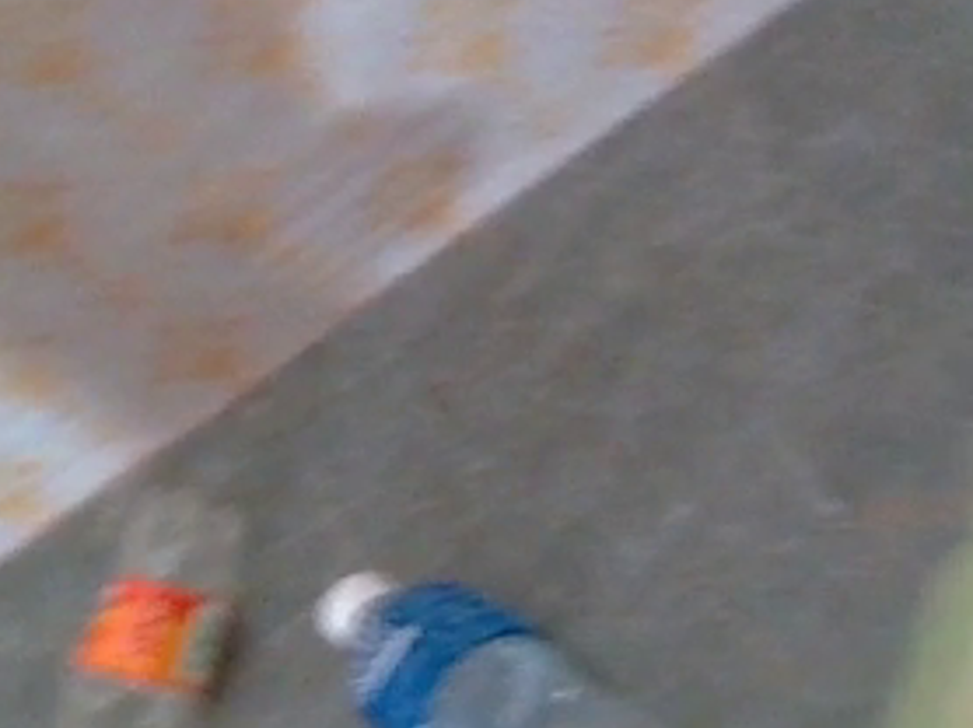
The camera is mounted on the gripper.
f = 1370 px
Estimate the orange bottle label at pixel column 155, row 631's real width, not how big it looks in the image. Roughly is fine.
0.06 m.
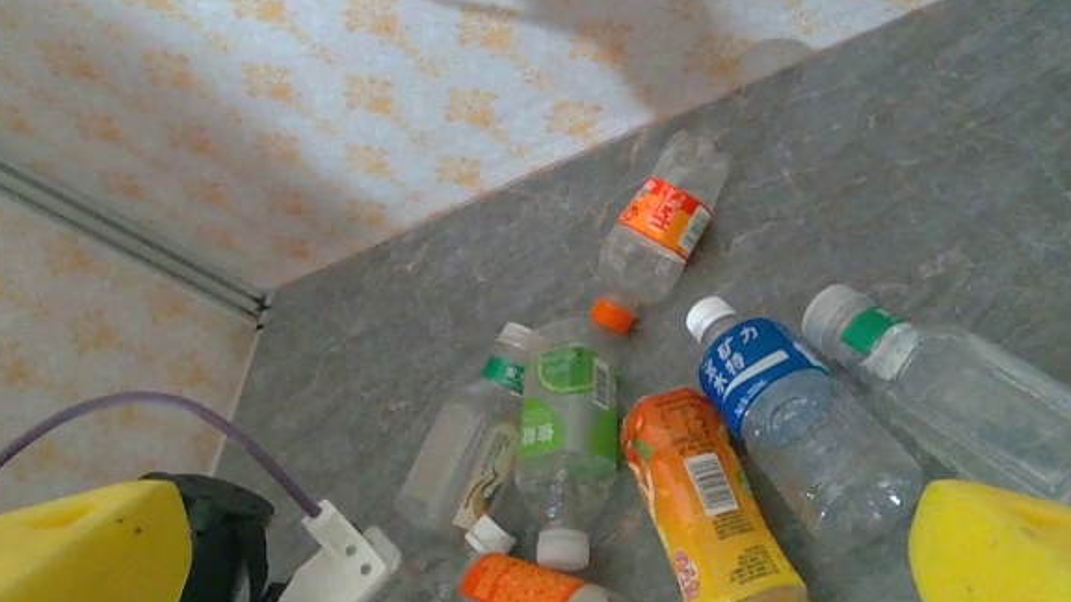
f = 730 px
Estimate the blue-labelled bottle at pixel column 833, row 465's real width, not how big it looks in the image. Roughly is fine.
0.06 m.
